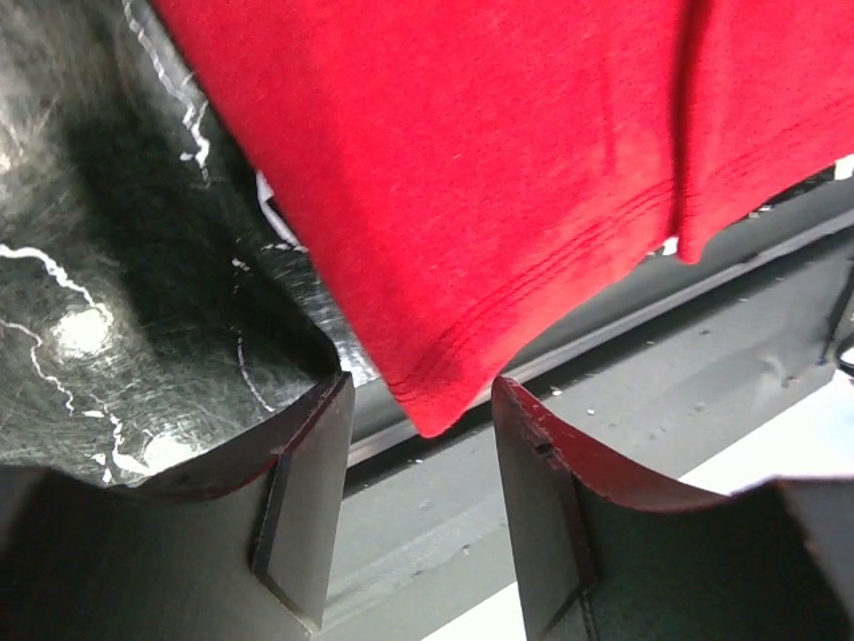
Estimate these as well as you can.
Please report the left/right offset of the red cloth near (475, 163) from the gripper.
Answer:
In the left-right direction, the red cloth near (475, 163) is displaced from the claw by 1.4 cm right.
How far must the jaws travel forward to reach the level of the red cloth near (475, 163)?
Answer:
The axial distance from the jaws to the red cloth near (475, 163) is 3.6 cm.
